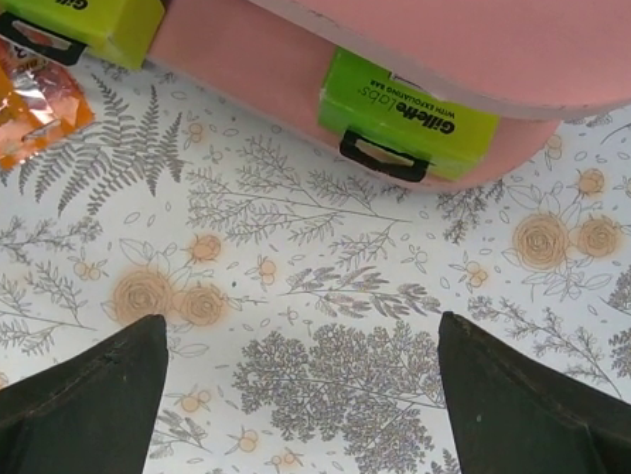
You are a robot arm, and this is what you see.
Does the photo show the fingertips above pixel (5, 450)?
Yes.

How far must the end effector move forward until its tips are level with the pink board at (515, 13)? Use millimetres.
111 millimetres more.

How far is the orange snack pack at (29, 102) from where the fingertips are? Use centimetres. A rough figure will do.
Around 32 centimetres to the orange snack pack at (29, 102).

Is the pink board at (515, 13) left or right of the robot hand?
Looks like right.

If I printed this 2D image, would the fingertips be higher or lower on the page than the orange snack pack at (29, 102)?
The fingertips are lower in the 2D image.

